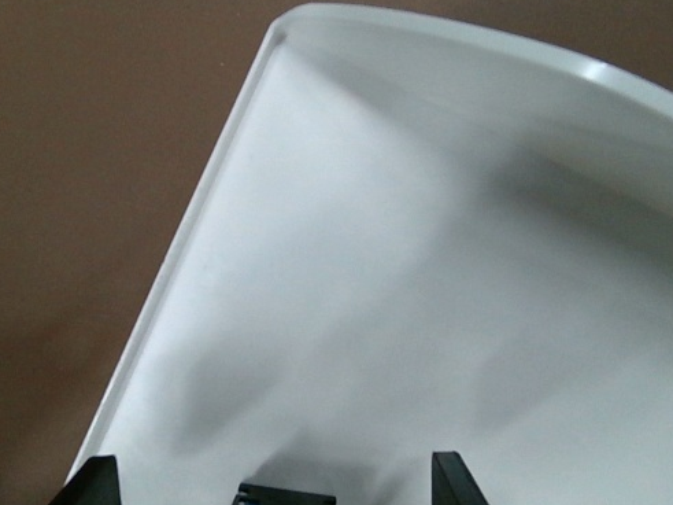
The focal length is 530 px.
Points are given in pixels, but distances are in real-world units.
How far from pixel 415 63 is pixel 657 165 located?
0.216 feet

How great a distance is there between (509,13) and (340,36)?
0.672ft

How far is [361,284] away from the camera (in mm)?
174

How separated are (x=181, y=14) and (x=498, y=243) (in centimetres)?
23.3

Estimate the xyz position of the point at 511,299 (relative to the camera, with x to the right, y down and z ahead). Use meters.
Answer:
(0.056, 0.015, 0.173)

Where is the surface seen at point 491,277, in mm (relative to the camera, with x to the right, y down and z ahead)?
(50, 8, 173)

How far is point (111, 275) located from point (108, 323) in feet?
0.095

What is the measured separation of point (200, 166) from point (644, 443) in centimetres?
25.0

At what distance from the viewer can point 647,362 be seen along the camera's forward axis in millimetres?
173

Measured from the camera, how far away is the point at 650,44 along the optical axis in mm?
315

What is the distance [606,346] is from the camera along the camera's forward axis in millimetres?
173

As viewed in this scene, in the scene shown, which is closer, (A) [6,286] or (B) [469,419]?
(B) [469,419]

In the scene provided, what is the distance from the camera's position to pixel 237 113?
0.166 metres

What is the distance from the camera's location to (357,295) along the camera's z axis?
174 mm

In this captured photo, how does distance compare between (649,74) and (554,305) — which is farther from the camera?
(649,74)

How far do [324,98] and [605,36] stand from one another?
22.5 centimetres

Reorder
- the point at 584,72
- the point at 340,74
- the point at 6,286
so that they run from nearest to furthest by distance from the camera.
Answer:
the point at 584,72 → the point at 340,74 → the point at 6,286

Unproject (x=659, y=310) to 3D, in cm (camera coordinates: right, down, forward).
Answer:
(10.3, 1.9, 17.2)

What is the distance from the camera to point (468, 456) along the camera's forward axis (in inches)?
6.85

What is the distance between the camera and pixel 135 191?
306 mm

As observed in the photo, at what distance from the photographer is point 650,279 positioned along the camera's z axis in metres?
0.172

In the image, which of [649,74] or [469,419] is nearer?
[469,419]

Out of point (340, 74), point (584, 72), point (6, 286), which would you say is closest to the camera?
point (584, 72)
